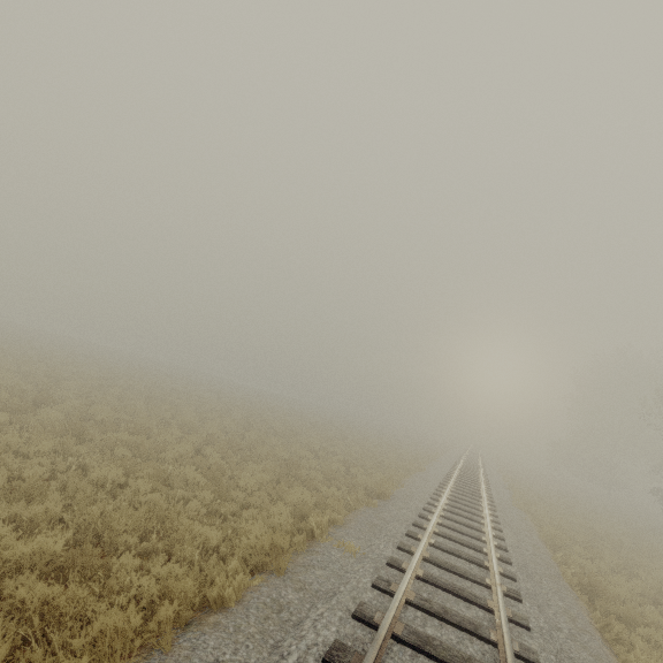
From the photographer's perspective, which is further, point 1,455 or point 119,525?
point 1,455

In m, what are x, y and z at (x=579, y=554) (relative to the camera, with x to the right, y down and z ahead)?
(9.42, 8.51, 13.58)

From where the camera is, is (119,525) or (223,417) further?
(223,417)

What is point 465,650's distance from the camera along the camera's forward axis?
4.90 m

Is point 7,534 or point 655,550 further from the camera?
point 655,550

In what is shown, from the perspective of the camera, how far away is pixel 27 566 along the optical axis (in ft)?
15.5

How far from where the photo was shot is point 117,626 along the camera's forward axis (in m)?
3.57

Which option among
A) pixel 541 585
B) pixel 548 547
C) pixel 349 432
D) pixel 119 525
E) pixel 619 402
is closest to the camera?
pixel 119 525

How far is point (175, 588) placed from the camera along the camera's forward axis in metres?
4.56

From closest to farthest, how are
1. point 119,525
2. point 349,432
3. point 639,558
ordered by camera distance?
point 119,525 → point 639,558 → point 349,432

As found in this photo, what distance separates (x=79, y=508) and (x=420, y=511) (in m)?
9.14

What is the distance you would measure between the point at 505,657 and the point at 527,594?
348 cm

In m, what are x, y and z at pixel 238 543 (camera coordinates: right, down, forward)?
(-1.64, 3.83, 6.57)

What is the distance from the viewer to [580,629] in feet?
22.5

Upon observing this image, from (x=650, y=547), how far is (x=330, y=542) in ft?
62.5

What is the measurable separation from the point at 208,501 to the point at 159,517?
6.11 feet

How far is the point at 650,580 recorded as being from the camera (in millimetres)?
11977

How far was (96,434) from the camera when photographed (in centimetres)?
1112

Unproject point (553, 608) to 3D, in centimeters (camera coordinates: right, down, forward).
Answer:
(459, 575, 740)

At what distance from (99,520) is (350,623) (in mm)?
4289
